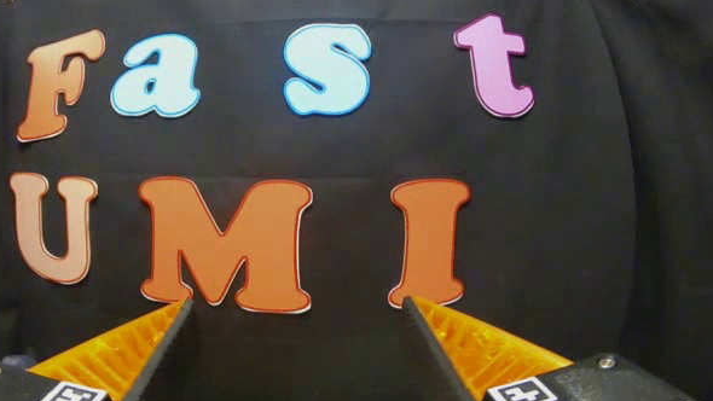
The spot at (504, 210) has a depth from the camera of 80.2 cm.
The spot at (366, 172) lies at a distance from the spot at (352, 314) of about 33.2 cm.
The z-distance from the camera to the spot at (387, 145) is 79.8 cm.
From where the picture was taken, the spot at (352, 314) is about 77.5 cm away.
